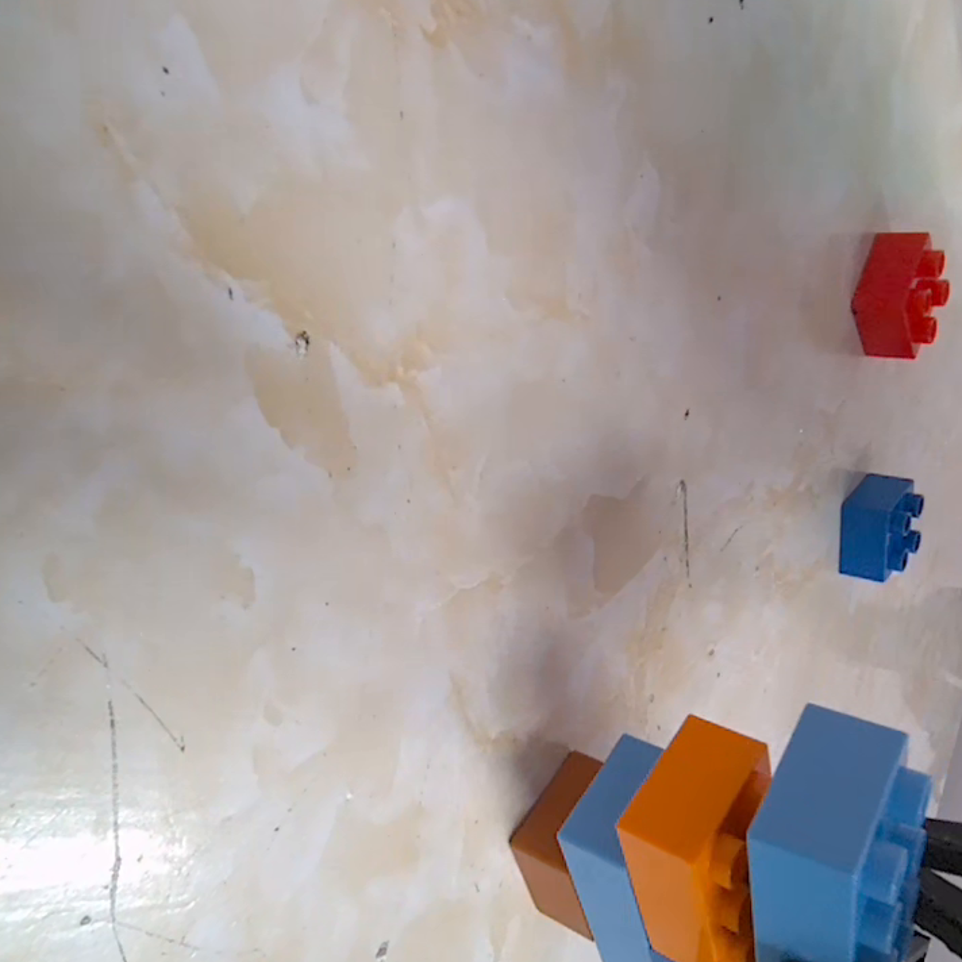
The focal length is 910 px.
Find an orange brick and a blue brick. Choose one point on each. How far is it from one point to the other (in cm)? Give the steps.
Orange brick: pixel (680, 827), depth ≈ 17.8 cm
Blue brick: pixel (842, 822), depth ≈ 15.7 cm
Offset in the image plane ≈ 2.4 cm
Depth offset = 17.8 - 15.7 = 2.1 cm
Distance = √(offset in the image plane² + depth offset²) = √(2.4² + 2.1²) = 3.2 cm
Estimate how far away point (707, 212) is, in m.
0.237
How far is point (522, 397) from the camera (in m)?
0.194
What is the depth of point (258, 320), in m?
0.140
